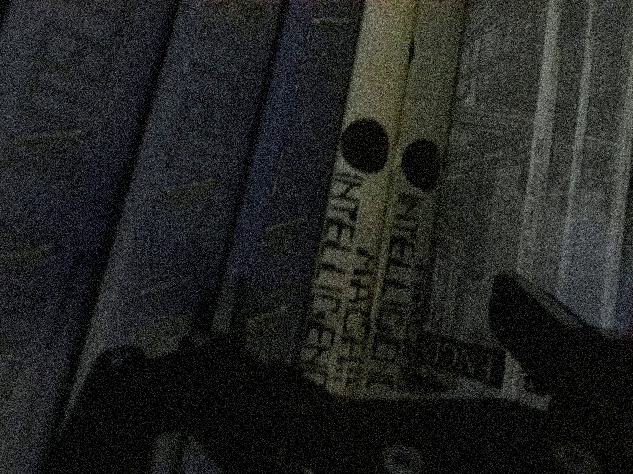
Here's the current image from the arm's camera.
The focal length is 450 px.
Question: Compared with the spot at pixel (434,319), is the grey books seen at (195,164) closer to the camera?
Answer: yes

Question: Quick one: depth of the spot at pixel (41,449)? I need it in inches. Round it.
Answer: around 5 inches

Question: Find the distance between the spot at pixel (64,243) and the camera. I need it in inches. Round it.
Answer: around 5 inches

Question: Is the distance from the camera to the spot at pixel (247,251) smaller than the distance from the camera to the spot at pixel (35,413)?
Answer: no

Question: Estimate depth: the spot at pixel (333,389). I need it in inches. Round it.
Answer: around 7 inches

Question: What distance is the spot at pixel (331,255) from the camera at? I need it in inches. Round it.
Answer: around 7 inches

